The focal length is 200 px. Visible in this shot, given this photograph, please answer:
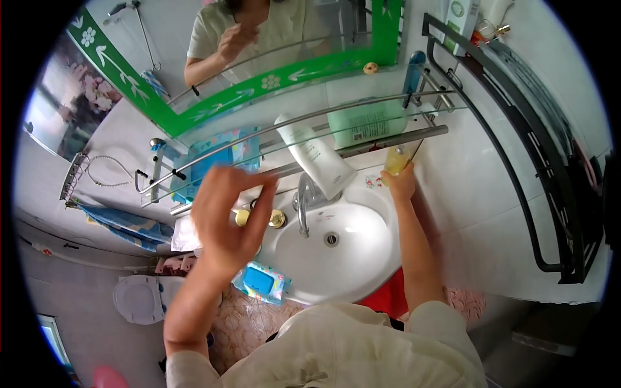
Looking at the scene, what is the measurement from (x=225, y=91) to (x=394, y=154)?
0.437 meters

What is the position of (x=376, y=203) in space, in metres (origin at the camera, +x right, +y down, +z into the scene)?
(0.201, 0.010, 0.647)

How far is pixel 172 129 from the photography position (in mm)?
276

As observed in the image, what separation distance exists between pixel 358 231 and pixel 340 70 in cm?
51.5

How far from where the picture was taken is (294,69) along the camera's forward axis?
0.255m

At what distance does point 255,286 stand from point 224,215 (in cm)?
53.2

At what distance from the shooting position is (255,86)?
0.261 metres

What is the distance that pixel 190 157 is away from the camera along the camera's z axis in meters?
0.331

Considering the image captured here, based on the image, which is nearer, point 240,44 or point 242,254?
point 242,254

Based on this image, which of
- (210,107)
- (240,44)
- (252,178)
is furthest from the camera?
(240,44)

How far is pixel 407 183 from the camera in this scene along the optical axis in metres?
0.496

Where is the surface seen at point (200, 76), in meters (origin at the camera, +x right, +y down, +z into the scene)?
(-0.299, -0.321, 0.376)

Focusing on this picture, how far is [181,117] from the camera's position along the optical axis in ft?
0.854

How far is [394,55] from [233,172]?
1.003 feet

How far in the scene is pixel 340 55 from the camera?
0.818 feet

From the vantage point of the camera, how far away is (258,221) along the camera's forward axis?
6.61 inches

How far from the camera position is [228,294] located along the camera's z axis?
1.383 metres

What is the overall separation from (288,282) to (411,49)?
0.679 meters

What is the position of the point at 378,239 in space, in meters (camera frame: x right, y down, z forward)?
(0.206, 0.131, 0.627)

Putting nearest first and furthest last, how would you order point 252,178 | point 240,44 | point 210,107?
point 252,178 → point 210,107 → point 240,44

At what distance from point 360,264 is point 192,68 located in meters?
0.808

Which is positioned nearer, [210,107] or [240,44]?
[210,107]
